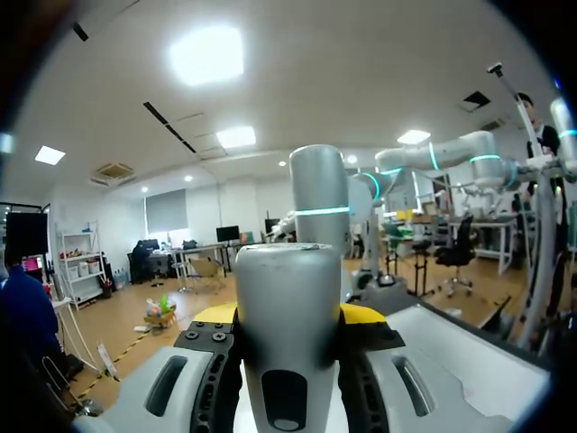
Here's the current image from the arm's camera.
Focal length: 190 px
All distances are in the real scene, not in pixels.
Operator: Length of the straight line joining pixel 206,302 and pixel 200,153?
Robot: 269 cm
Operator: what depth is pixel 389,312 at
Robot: 52 cm
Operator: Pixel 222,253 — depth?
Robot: 456 cm
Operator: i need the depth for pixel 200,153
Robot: 318 cm
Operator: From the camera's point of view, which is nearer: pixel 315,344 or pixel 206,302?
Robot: pixel 315,344
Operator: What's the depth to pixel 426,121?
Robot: 247 cm
